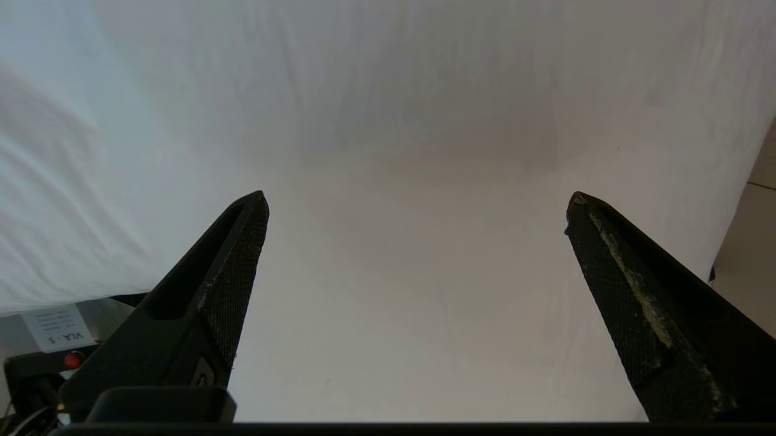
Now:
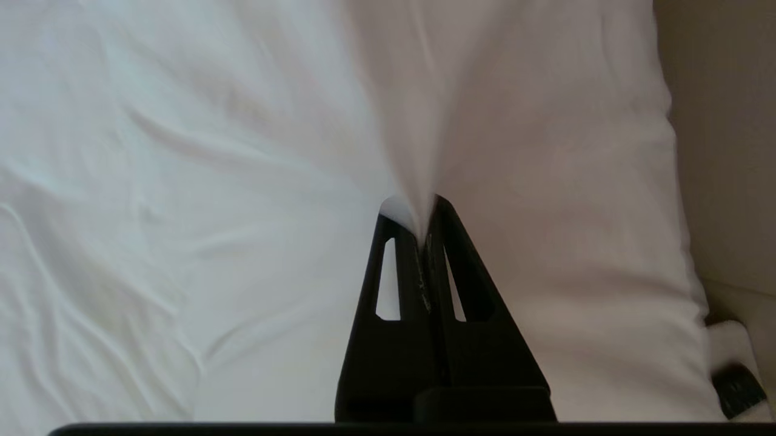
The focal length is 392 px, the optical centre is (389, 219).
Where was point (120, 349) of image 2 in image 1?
[57, 183]
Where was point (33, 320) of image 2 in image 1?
out of view
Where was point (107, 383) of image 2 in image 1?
[47, 220]
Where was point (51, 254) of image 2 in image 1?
out of view
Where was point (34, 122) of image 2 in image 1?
out of view
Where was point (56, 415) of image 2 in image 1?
out of view
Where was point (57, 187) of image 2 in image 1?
out of view
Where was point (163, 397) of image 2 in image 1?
[117, 238]
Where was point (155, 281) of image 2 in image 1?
[90, 104]
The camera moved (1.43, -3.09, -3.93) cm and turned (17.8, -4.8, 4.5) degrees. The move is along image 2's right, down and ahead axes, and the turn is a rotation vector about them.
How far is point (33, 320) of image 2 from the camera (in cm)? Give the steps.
In image 1: out of view, so can't triangulate
Depth ≈ 35.4 cm
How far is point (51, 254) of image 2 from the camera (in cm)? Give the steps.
In image 1: out of view, so can't triangulate
Depth ≈ 35.3 cm
